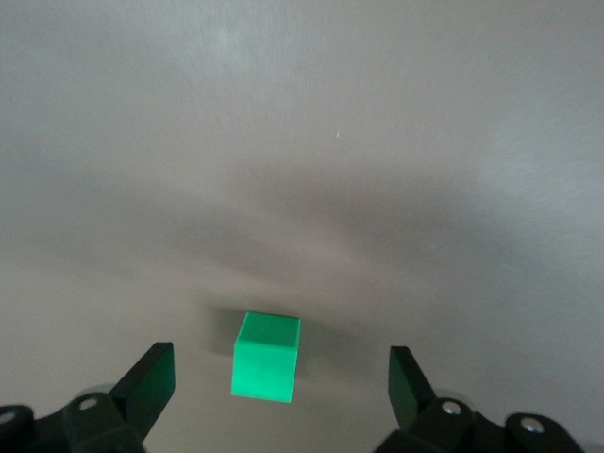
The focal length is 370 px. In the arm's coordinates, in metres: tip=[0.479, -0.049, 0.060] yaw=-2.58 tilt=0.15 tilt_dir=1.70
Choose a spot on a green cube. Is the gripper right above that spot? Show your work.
Green cube: pixel (267, 342)
Where the gripper would land: (286, 346)
Offset right in the image ~ -0.010 m
Offset up in the image ~ 0.001 m
Image right, in the arm's axes = (cos(yaw), sin(yaw)) = (cos(-2.58), sin(-2.58)) = (-0.846, -0.533)
Image up, in the arm's axes = (-sin(yaw), cos(yaw)) = (0.533, -0.846)
Move = offset right * image right + offset up * image up = -0.010 * (-0.846, -0.533) + 0.001 * (0.533, -0.846) = (0.009, 0.004) m
New position = tip + move = (0.479, -0.049) + (0.009, 0.004) = (0.488, -0.045) m
Length of the move = sqrt(0.009**2 + 0.004**2) = 0.010 m
Lined up (within 0.02 m)? 0.010 < 0.02, so yes
